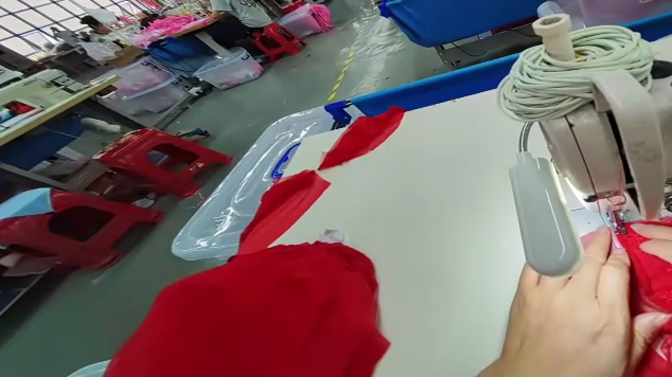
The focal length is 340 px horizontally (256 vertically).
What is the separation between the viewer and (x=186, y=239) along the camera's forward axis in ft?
3.147

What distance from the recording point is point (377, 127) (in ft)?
1.971

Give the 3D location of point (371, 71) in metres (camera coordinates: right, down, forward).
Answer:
(0.252, -1.491, 3.244)

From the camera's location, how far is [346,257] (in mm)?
406

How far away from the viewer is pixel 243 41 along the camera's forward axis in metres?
5.480

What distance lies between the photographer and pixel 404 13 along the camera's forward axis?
136.3cm

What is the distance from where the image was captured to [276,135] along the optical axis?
114.0 centimetres

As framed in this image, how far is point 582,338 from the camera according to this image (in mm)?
207

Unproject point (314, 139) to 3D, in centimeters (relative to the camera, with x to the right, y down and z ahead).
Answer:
(-4.1, -11.9, 67.8)

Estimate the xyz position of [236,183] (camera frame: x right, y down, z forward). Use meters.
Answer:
(-0.222, -0.030, 1.006)

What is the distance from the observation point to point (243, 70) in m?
5.305

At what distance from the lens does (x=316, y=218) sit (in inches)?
20.55

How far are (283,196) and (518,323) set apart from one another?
1.367 ft

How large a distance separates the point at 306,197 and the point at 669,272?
0.457 meters
